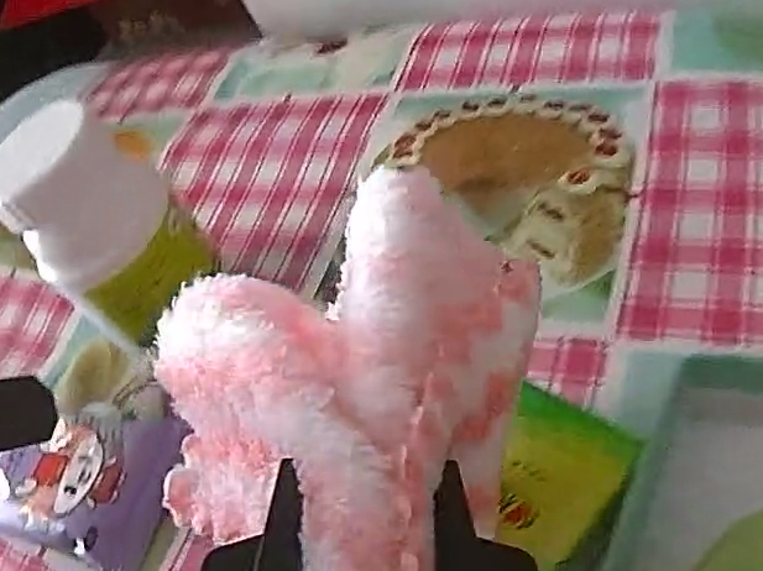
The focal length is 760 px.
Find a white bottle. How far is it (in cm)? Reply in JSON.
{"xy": [100, 221], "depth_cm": 24.9}
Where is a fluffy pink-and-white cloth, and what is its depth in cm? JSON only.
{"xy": [396, 383], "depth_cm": 11.4}
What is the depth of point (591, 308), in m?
0.24
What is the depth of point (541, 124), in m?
0.30
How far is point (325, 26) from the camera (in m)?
0.46
